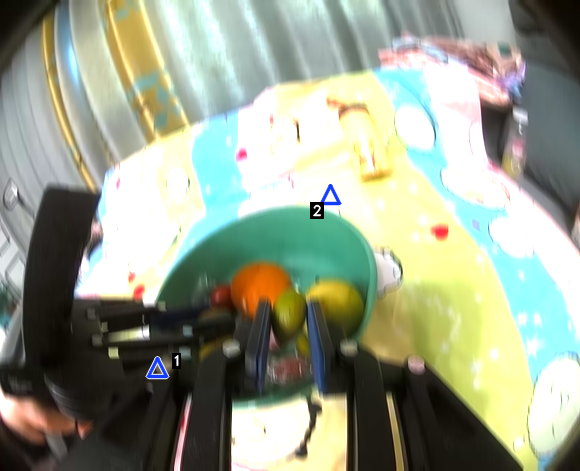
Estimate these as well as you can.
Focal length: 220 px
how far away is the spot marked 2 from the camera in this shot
about 37.4 cm
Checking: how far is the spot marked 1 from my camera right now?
about 6.2 cm
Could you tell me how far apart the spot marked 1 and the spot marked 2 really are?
about 36.0 cm
